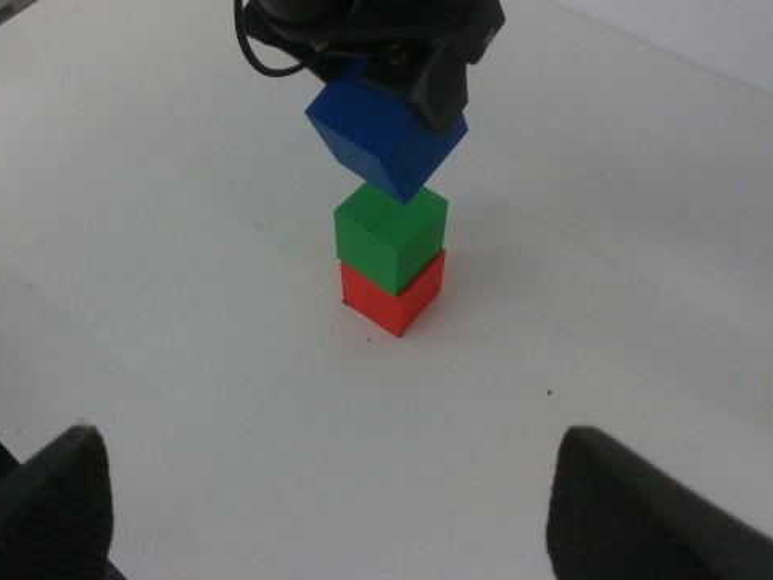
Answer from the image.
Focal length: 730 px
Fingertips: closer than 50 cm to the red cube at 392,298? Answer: Yep.
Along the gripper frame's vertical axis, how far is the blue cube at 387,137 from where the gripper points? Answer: Up by 2.7 cm.
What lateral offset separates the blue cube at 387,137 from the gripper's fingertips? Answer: Right by 3.5 cm.
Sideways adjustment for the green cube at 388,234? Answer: Right by 5.2 cm.
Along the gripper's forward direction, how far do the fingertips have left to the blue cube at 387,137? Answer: 21.4 cm.
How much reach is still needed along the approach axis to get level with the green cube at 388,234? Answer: 31.1 cm.
